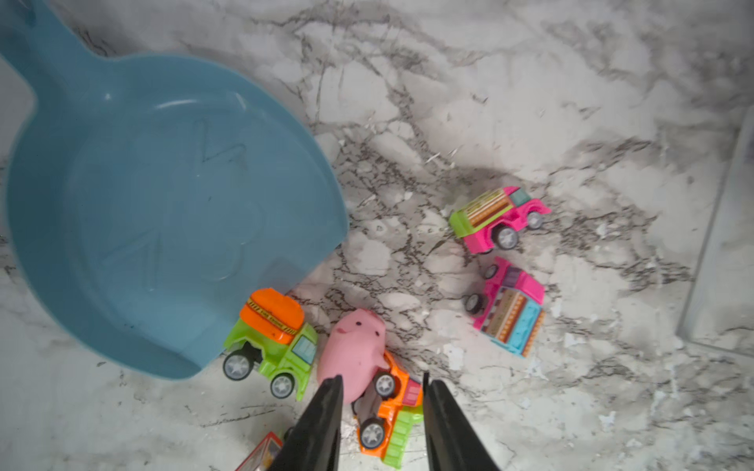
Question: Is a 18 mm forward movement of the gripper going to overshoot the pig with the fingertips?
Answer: No

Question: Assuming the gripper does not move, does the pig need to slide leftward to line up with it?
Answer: No

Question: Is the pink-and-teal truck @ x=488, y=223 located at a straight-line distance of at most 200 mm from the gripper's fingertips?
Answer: Yes

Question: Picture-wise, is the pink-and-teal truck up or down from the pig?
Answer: Up

